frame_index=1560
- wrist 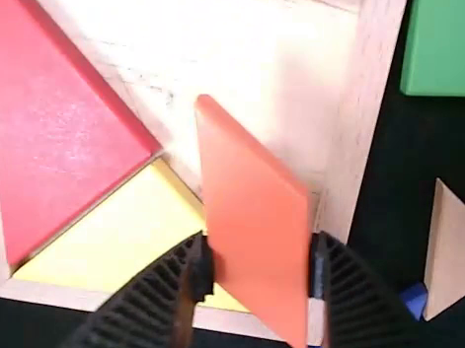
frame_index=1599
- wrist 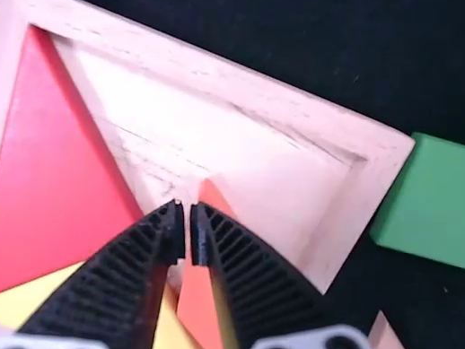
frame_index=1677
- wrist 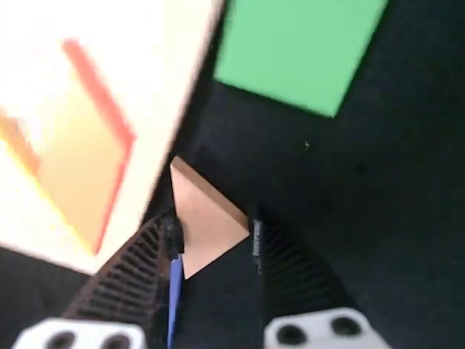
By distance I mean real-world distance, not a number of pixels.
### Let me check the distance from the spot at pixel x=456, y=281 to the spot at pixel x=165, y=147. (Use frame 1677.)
13.5 centimetres.

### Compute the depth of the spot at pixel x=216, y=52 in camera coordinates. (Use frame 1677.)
10.6 centimetres.

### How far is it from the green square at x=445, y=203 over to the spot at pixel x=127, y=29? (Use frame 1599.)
10.4 centimetres.

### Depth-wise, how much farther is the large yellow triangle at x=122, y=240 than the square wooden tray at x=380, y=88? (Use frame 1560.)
2.9 centimetres.

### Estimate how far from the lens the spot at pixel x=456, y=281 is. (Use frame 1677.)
14.7 centimetres.

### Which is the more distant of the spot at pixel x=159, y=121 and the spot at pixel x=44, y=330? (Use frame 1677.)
The spot at pixel x=159, y=121.

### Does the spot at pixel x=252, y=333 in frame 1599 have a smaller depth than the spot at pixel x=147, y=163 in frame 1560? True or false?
True.

